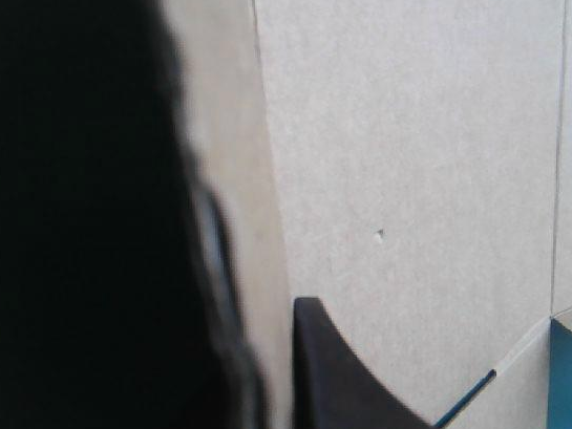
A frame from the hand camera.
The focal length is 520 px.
[INFO] the spot at pixel (456, 379) depth value: 22.3 centimeters
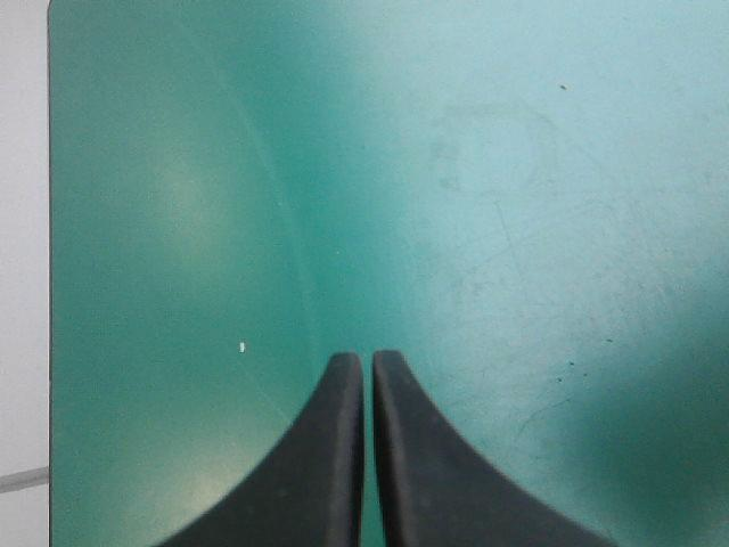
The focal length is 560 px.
[INFO] the spot at pixel (587, 474) depth value: 35.5 centimeters
